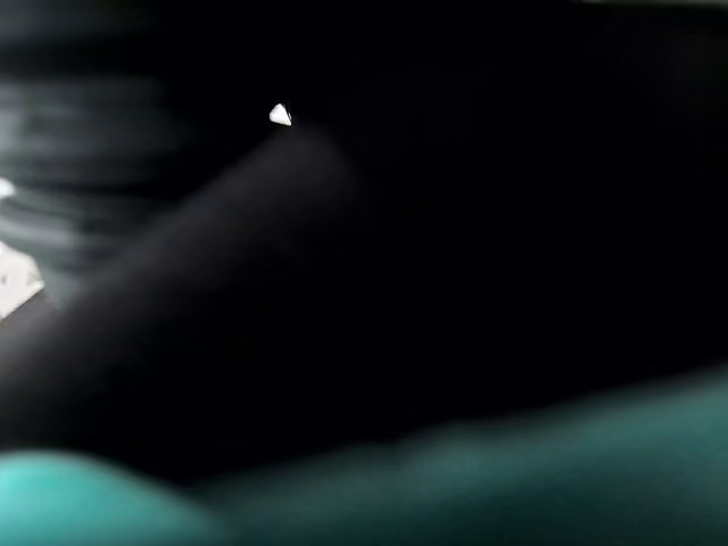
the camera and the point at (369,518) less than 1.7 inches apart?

no

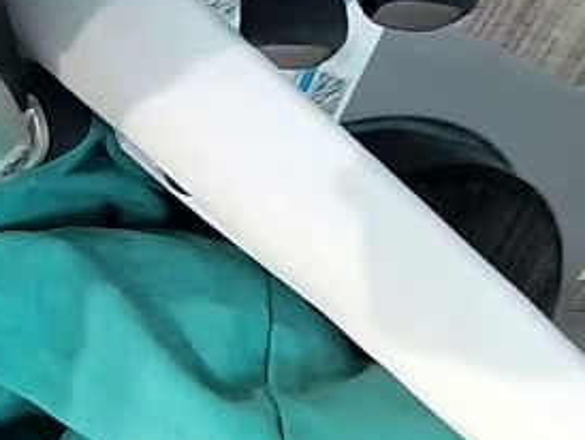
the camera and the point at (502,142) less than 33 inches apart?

yes

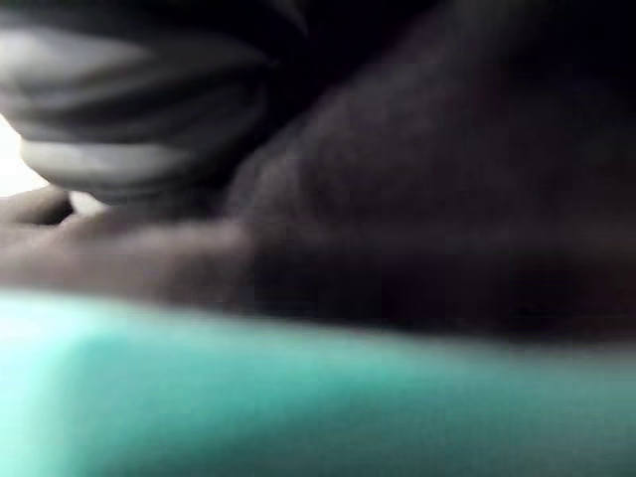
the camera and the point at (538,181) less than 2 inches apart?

no

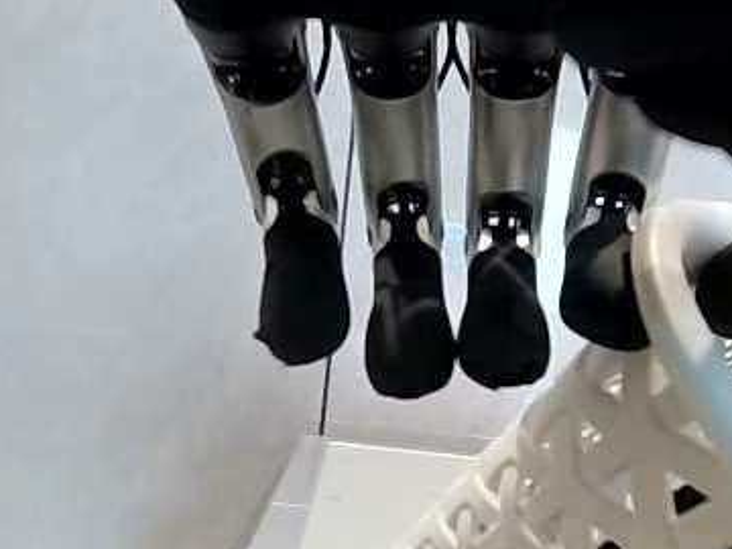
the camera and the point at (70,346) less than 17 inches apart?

no

